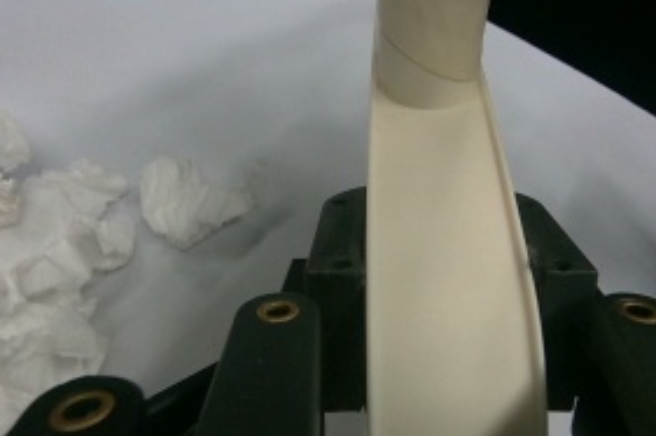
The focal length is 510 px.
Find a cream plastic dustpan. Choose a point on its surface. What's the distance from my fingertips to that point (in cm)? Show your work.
Where the fingertips would meet: pixel (423, 248), depth: about 11.4 cm
Cream plastic dustpan: pixel (454, 339), depth: about 7.4 cm
Forward = object depth - fingertip depth = 7.4 - 11.4 = -4.0 cm
Right of the fingertips: about 0.1 cm
Down from the fingertips: about 1.1 cm
Distance = sqrt(forward^2 + right^2 + down^2) = sqrt((-4.0)^2 + 0.1^2 + 1.1^2) = 4.1 cm
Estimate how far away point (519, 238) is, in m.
0.084
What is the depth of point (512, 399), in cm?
7.1
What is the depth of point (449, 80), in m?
0.104
